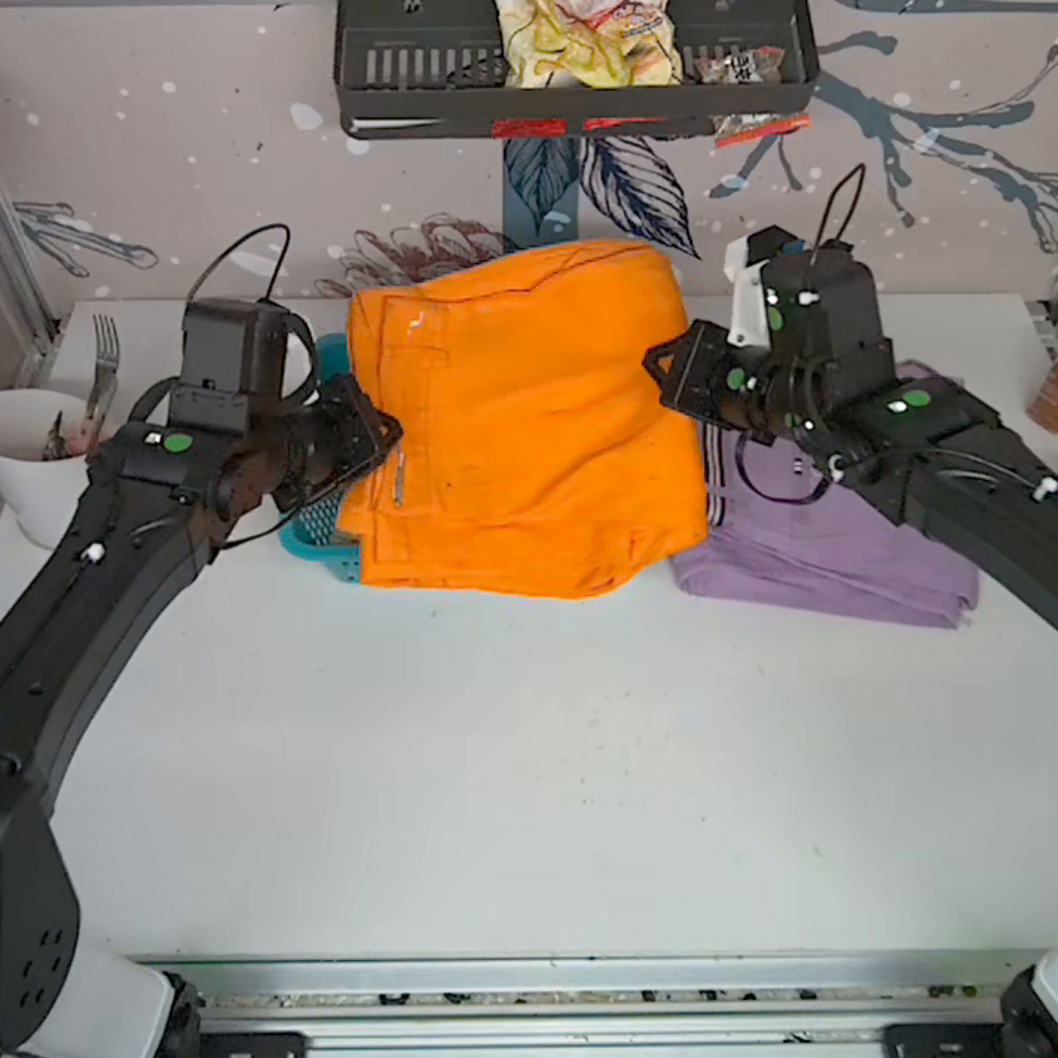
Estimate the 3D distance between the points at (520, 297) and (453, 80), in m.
0.302
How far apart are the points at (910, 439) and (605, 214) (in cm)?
65.4
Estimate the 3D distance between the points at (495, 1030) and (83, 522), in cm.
51.7
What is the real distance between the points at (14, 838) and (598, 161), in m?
0.898
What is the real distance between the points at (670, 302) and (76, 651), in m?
0.539
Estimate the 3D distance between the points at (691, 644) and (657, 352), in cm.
29.9
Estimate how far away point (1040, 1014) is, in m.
0.654
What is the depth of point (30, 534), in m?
1.024
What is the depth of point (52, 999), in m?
0.477
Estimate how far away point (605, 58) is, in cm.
87.4
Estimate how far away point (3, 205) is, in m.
1.155
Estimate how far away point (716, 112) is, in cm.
91.3
